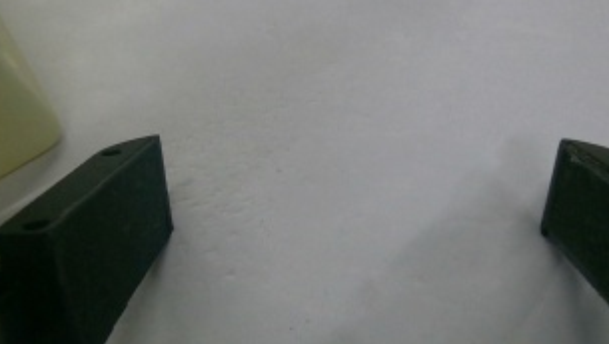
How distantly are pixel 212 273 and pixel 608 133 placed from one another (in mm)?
108

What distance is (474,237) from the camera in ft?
0.329

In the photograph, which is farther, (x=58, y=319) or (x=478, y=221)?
(x=478, y=221)

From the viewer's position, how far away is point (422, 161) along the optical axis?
0.358 ft

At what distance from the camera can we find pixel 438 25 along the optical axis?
0.128 metres

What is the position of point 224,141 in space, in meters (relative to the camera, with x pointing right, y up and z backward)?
(-0.020, 0.008, -0.112)

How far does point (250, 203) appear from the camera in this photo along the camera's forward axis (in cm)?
10.5

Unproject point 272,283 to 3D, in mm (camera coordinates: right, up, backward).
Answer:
(-7, -25, -97)

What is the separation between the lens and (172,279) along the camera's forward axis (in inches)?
3.86

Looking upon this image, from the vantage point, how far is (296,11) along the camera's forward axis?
0.131m

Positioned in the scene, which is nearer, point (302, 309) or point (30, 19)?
point (302, 309)

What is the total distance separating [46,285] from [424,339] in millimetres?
71

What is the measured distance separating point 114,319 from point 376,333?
5.1 cm

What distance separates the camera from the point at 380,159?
0.109 metres

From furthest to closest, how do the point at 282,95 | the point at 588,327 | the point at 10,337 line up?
1. the point at 282,95
2. the point at 588,327
3. the point at 10,337

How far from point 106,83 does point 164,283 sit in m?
0.058

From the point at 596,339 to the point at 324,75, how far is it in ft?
0.298

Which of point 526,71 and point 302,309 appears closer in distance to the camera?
point 302,309

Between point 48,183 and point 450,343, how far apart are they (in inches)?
3.97

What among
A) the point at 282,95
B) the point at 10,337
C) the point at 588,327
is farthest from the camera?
the point at 282,95

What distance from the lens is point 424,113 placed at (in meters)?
0.115

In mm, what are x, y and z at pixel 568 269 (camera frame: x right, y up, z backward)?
(61, -22, -96)

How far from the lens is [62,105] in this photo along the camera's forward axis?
118mm
